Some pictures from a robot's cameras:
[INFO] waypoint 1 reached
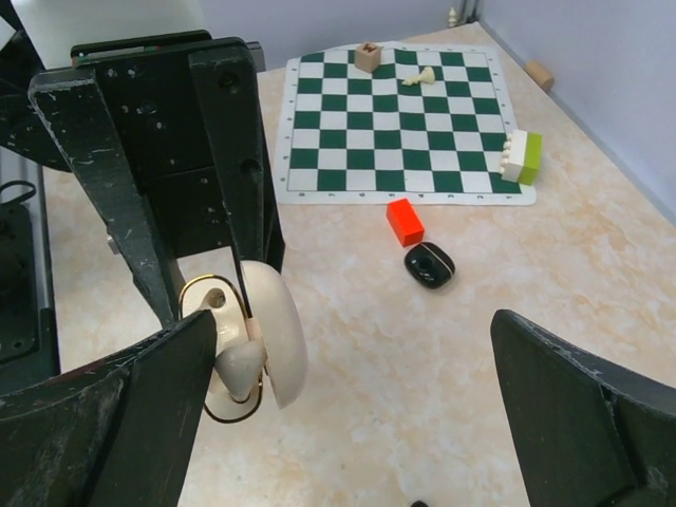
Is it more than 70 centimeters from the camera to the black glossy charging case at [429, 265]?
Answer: no
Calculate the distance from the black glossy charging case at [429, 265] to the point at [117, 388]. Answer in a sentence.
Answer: Taking depth into account, the black glossy charging case at [429, 265] and the point at [117, 388] are 42.6 centimeters apart.
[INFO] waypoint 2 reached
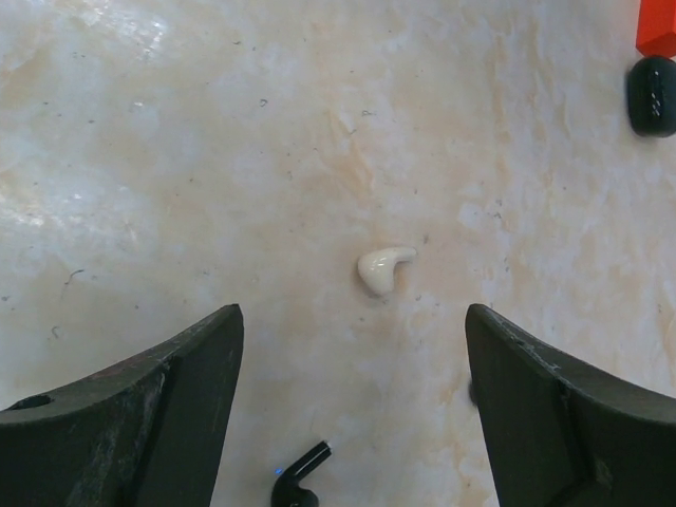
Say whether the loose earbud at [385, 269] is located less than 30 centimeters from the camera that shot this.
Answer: yes
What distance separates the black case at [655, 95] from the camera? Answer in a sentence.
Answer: The black case at [655, 95] sits 28.5 centimeters from the camera.
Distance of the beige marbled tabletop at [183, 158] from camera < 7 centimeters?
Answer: no
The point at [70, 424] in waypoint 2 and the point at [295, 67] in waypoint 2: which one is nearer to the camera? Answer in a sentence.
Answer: Of the point at [70, 424] in waypoint 2 and the point at [295, 67] in waypoint 2, nearest the camera position is the point at [70, 424] in waypoint 2.
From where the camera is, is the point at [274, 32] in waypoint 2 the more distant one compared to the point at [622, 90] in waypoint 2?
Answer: no
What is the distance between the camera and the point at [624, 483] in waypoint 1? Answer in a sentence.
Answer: From the lens, the point at [624, 483] in waypoint 1 is about 7.1 centimeters away.
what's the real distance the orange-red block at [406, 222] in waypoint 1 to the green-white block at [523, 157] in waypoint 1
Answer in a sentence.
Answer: The distance separating the orange-red block at [406, 222] in waypoint 1 and the green-white block at [523, 157] in waypoint 1 is roughly 18.1 centimeters.
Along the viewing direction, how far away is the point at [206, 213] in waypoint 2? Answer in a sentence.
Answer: Seen from the camera, the point at [206, 213] in waypoint 2 lies at a depth of 16.2 centimeters.
